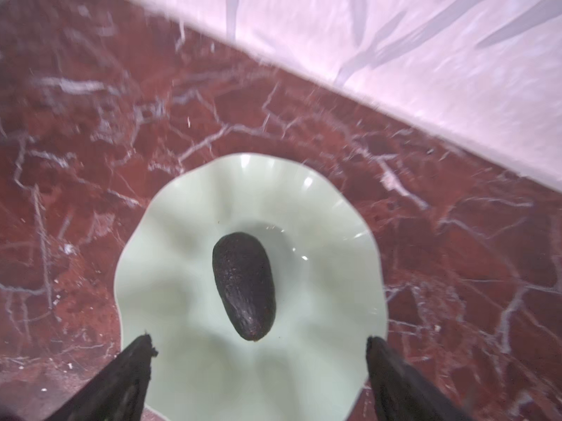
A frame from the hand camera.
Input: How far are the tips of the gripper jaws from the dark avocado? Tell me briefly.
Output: 0.114 m, roughly.
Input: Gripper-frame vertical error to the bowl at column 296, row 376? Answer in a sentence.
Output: Go 0.124 m down.
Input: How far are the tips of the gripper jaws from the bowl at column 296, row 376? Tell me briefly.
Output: 0.143 m, roughly.
